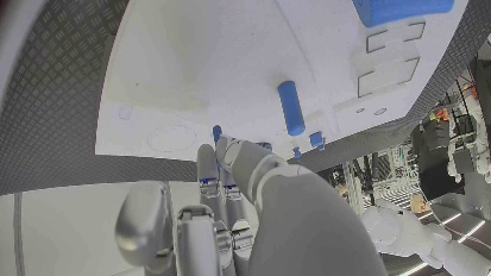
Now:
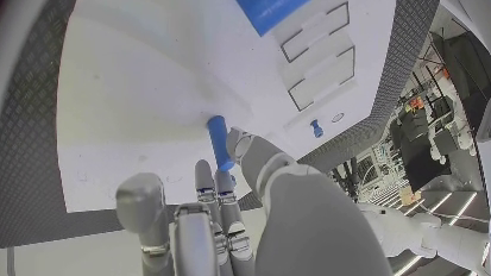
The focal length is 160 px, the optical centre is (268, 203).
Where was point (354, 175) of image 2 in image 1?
[374, 170]
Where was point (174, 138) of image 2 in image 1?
[241, 91]
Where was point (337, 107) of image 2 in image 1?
[383, 103]
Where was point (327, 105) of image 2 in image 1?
[377, 98]
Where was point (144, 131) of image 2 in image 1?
[215, 74]
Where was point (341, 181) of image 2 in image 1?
[360, 173]
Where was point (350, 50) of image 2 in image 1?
[415, 60]
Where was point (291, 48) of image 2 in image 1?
[374, 42]
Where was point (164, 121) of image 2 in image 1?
[240, 70]
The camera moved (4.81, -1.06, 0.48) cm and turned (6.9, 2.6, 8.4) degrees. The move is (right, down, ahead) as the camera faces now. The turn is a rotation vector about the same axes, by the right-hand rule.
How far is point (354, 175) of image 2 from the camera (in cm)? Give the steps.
In image 1: (374, 170)
Lens distortion: too large to triangulate
Depth by eye ≈ 75.9 cm
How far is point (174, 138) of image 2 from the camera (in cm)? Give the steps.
In image 1: (241, 91)
Lens distortion: too large to triangulate
Depth by eye ≈ 13.1 cm
